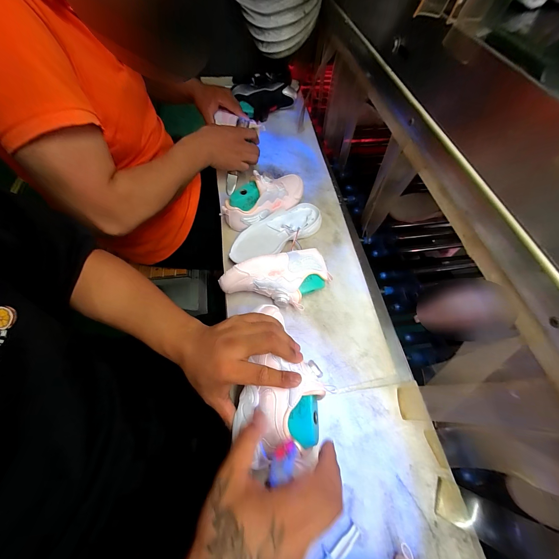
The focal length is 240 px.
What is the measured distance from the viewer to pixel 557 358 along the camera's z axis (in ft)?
0.69

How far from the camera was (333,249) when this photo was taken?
0.51 meters

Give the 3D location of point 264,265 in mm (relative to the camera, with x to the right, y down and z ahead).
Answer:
(-24, -23, 404)

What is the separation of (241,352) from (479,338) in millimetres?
398

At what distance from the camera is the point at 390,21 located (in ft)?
1.74

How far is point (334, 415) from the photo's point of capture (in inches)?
14.16

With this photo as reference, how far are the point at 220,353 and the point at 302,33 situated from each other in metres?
0.81

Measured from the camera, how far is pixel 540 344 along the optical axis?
0.733 ft

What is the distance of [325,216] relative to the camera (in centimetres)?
55.2

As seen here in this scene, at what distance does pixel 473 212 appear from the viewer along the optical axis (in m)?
0.28

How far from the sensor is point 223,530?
0.657 ft

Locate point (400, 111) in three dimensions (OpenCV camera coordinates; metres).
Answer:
(0.188, -0.262, 0.381)

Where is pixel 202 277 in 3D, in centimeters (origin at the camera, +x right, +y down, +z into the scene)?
(-36.3, -0.7, 115.2)

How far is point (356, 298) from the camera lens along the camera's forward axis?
1.507 ft

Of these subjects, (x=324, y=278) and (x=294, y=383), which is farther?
(x=324, y=278)

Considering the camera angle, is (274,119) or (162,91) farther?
(274,119)

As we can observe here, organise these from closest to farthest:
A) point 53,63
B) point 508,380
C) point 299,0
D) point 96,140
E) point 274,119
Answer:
point 508,380
point 53,63
point 96,140
point 299,0
point 274,119

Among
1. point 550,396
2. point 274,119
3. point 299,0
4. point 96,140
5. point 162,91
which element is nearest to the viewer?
point 550,396

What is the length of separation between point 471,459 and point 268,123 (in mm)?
883

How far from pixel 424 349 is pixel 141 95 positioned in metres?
0.77

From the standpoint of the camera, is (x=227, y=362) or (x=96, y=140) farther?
(x=96, y=140)

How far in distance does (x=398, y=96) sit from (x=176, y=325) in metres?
0.47

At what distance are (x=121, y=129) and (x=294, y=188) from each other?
1.116 feet
